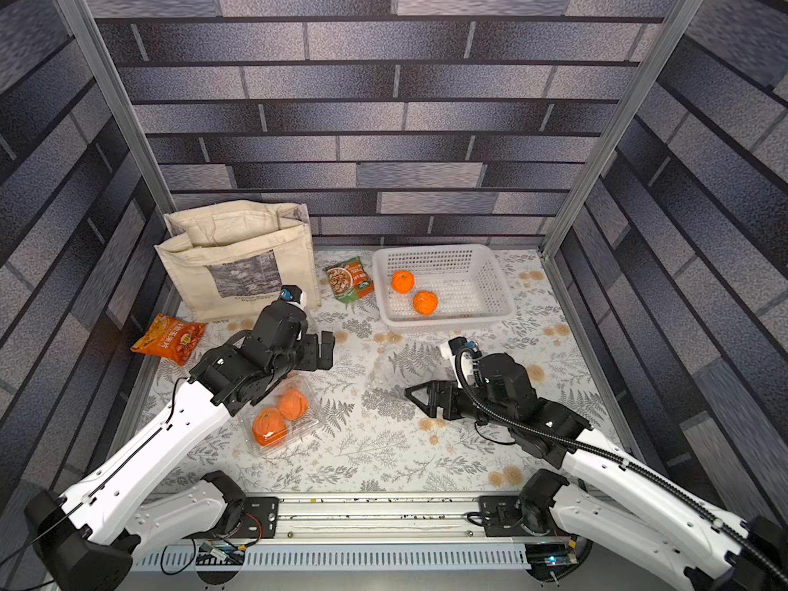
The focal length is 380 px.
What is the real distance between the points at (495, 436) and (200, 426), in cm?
67.5
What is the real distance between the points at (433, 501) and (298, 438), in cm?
31.7
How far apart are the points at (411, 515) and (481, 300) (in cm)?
58.9
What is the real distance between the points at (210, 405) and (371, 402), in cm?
51.6
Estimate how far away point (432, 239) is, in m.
1.265
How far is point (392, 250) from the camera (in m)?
1.099
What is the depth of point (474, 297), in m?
1.113
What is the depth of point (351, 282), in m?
1.133
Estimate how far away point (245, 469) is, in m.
0.819
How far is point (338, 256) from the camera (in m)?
1.221
